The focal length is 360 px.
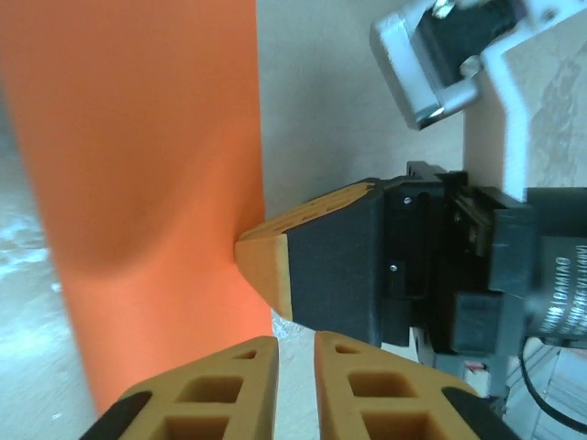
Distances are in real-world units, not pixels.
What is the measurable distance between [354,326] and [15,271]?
119 mm

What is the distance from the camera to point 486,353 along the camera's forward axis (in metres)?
0.102

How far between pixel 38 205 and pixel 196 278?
0.066m

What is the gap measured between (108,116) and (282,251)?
0.249 ft

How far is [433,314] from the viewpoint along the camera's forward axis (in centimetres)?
12.6

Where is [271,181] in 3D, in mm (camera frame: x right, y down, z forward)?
(-9, -17, 165)

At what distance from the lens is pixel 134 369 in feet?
0.501

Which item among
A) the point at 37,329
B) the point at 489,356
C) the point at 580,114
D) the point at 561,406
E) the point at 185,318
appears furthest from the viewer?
the point at 561,406

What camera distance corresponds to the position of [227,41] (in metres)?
0.135

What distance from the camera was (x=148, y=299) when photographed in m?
0.147

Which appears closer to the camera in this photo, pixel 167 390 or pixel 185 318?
pixel 167 390

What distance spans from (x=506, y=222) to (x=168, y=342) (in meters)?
0.140

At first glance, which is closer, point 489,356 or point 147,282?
point 489,356

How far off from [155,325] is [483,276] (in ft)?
0.419

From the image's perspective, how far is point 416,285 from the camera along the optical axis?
0.432 ft

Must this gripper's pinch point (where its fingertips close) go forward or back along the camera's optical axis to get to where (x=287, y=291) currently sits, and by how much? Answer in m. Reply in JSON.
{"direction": "forward", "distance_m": 0.043}

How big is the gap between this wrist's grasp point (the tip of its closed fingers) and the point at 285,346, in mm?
117

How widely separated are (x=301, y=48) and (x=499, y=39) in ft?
0.255

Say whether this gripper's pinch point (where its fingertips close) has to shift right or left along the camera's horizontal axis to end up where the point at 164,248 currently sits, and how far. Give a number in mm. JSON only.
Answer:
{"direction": "left", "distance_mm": 52}

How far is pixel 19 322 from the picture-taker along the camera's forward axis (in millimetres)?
122

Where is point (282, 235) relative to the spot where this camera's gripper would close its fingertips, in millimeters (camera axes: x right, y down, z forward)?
(-4, -28, 38)

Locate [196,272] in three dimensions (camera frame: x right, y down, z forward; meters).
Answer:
(-0.041, 0.024, 0.157)

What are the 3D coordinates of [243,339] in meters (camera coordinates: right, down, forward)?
(-0.024, 0.063, 0.184)

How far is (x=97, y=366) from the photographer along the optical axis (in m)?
0.143

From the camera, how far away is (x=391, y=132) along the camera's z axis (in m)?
0.202

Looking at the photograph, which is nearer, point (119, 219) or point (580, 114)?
point (119, 219)

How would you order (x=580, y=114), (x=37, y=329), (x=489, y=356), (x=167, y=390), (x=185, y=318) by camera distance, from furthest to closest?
(x=580, y=114)
(x=185, y=318)
(x=37, y=329)
(x=489, y=356)
(x=167, y=390)
